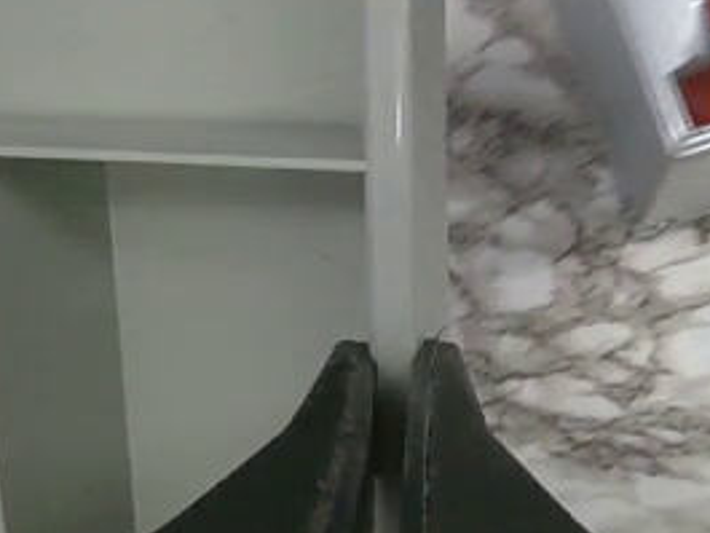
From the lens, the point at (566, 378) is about 35.0 cm away.
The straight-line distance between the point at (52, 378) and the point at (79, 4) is 6.3 cm.
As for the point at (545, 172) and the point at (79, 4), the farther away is the point at (545, 172).
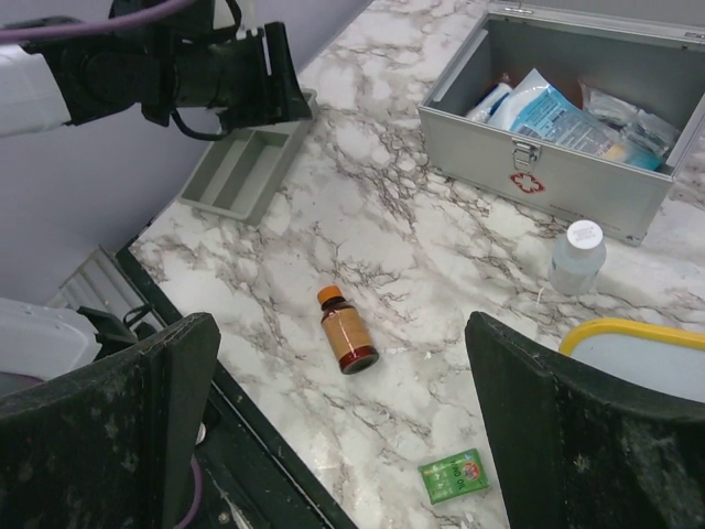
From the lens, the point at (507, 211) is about 51.5 cm away.
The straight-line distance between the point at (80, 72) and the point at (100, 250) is 47.5 cm.
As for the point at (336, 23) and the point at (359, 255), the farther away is the point at (336, 23).
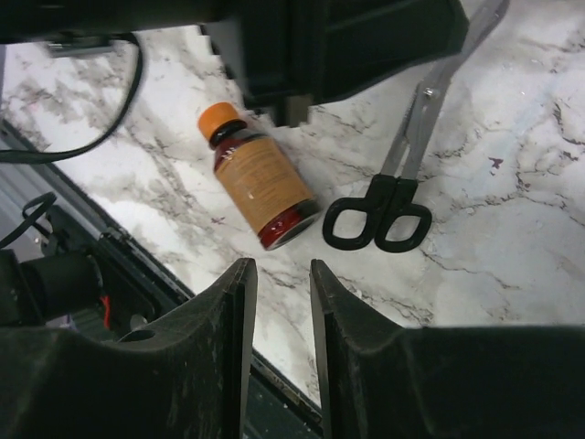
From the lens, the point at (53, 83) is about 38.0 cm away.
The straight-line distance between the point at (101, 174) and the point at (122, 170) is 3.4 cm.
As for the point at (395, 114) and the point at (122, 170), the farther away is the point at (122, 170).
